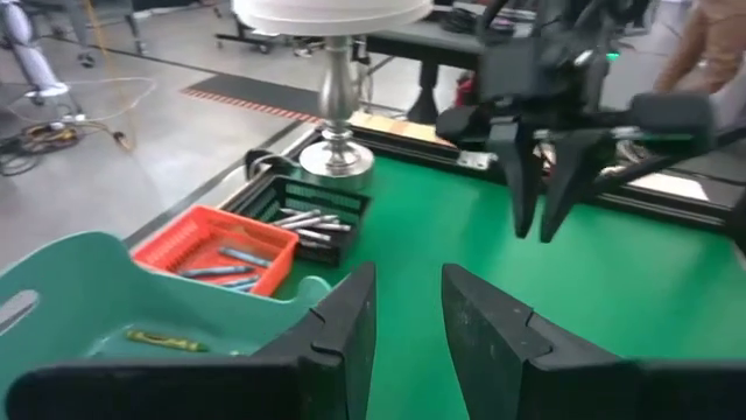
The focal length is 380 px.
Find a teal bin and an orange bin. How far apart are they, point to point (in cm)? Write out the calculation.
Teal bin: at (82, 296), depth: about 35.7 cm
Orange bin: at (208, 229), depth: about 49.4 cm
Offset in the image plane: about 8.4 cm
Depth offset = 49.4 - 35.7 = 13.7 cm
Total distance = sqrt(offset in the image plane^2 + depth offset^2) = sqrt(8.4^2 + 13.7^2) = 16.1 cm
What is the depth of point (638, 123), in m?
0.225
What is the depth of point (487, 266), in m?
0.507
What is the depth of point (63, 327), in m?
0.347
